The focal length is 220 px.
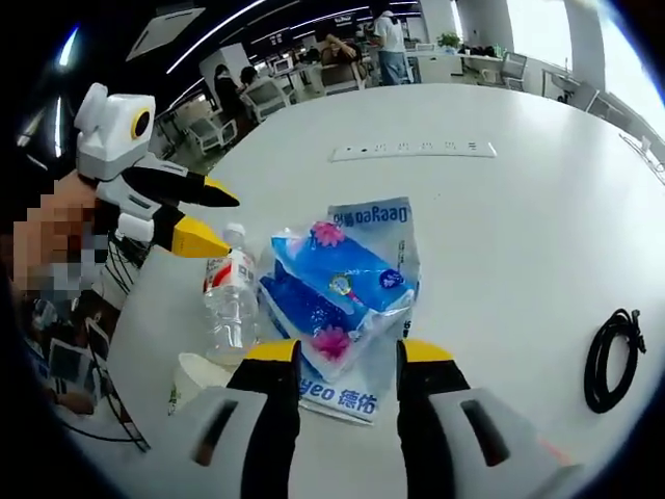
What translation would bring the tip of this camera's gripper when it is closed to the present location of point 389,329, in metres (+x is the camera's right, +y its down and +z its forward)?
(0.025, 0.015, 0.036)

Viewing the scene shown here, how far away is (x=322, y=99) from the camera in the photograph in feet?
2.573

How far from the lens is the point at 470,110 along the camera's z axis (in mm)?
416

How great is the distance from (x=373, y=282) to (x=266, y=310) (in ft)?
0.366

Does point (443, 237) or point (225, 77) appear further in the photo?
point (225, 77)

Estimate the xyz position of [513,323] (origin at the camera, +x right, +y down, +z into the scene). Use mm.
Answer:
(147, 71, 138)

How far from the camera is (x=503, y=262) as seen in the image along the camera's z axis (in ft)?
0.579

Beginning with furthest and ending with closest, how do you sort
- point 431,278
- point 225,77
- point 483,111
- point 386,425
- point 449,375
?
point 225,77 > point 483,111 > point 431,278 > point 386,425 > point 449,375

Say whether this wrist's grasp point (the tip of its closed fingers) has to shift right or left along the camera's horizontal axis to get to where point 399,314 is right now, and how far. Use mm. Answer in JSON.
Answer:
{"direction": "right", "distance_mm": 29}

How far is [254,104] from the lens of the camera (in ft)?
7.263

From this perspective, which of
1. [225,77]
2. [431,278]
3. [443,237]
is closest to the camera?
[431,278]

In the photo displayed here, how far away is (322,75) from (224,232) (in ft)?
7.703

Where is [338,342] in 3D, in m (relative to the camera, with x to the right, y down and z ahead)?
(-0.005, 0.077, 0.156)

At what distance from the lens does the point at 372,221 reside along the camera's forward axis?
0.233m

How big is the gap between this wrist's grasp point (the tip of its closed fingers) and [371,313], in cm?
1.5

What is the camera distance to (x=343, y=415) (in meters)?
0.122

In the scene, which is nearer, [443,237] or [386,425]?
[386,425]

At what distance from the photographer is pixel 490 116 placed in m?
0.379

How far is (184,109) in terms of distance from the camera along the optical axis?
3.409m

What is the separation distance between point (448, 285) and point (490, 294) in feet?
0.142

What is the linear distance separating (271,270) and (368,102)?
0.606 meters

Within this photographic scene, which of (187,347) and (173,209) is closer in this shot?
(173,209)

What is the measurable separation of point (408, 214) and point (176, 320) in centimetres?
34.3

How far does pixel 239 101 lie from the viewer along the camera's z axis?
243.8 cm

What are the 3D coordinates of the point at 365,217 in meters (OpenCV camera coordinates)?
(0.023, -0.026, 0.237)

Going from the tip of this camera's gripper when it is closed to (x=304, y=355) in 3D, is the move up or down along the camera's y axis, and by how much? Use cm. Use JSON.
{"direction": "down", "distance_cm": 3.8}

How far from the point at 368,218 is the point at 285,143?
39.8cm
